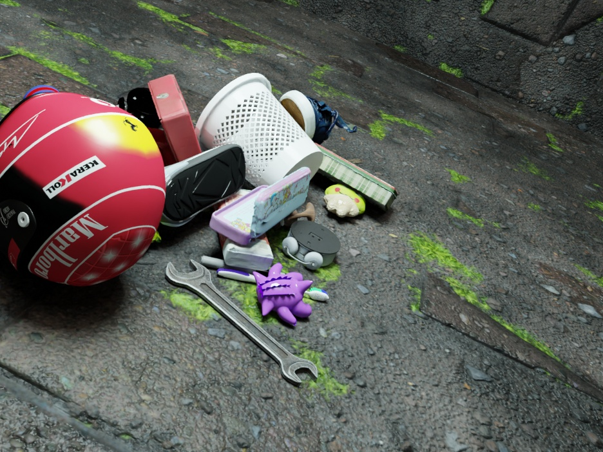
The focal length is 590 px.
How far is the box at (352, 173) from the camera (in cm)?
126.9
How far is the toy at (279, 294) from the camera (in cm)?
88.6
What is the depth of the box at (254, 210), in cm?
97.0
